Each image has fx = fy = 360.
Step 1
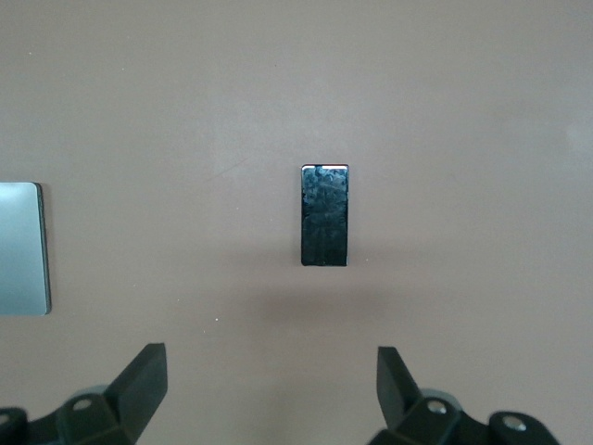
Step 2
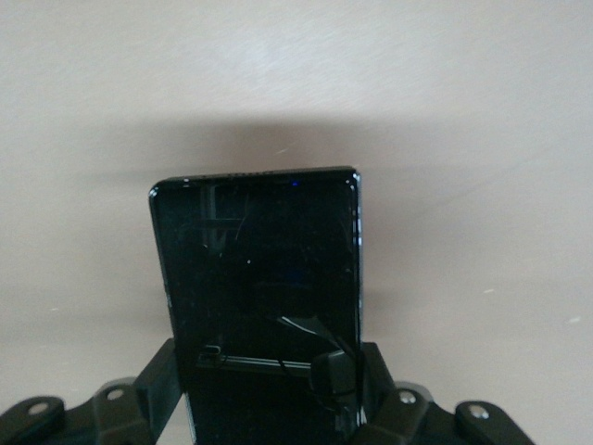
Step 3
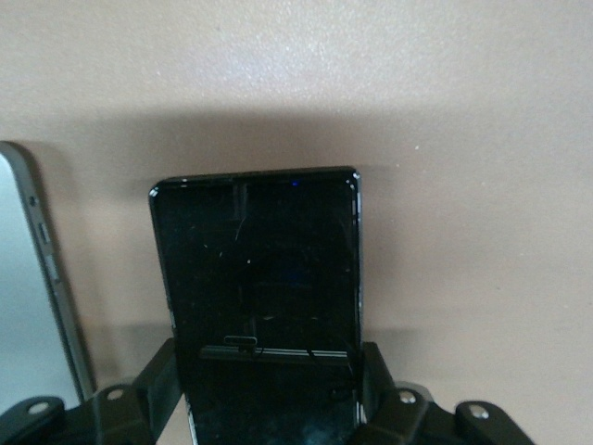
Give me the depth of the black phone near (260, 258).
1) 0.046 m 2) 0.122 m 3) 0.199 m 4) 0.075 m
2
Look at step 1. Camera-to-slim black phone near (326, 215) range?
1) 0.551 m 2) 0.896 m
1
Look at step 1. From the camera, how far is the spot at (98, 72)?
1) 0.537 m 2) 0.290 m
1
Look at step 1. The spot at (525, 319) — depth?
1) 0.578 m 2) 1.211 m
1
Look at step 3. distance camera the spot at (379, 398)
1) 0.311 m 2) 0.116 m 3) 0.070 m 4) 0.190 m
2
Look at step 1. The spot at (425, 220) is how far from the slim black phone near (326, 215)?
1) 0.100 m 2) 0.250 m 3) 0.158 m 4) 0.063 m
3
